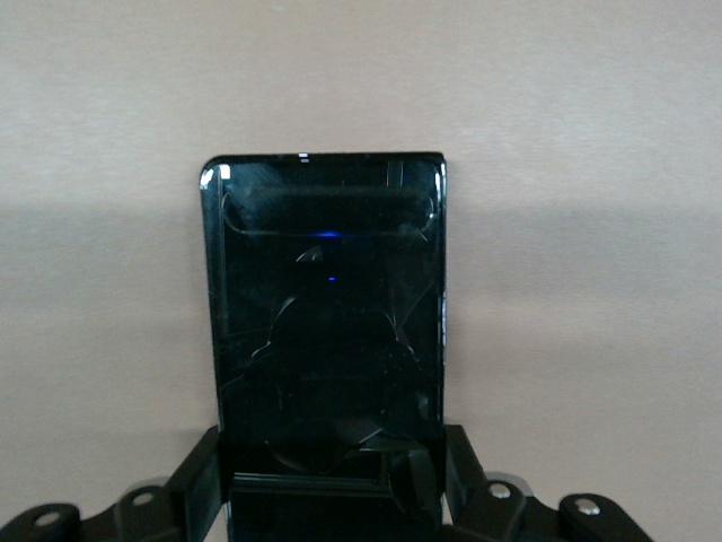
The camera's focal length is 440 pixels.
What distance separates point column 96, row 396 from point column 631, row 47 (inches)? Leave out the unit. 8.0
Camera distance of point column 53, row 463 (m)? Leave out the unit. 0.141
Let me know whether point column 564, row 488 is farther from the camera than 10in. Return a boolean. False
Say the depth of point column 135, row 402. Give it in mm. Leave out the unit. 140
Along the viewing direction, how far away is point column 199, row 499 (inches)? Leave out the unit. 5.0
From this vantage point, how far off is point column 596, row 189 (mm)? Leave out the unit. 142
